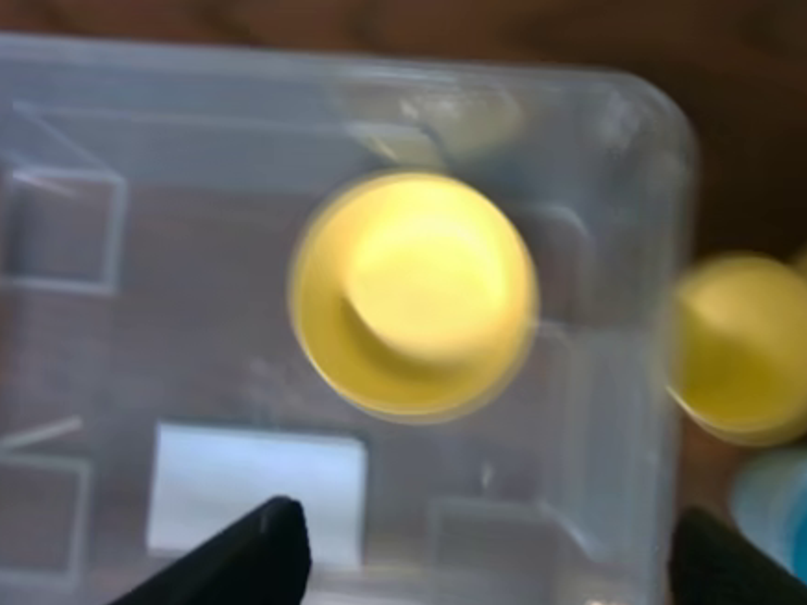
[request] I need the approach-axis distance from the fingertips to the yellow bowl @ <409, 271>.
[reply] Something like 24.4 cm.
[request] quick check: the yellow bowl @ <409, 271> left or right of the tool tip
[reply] It's left for the yellow bowl @ <409, 271>.
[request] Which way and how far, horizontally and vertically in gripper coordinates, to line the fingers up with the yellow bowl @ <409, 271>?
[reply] The gripper should go 4.1 cm left and 3.7 cm down.
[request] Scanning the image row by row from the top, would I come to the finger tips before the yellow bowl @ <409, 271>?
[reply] No.
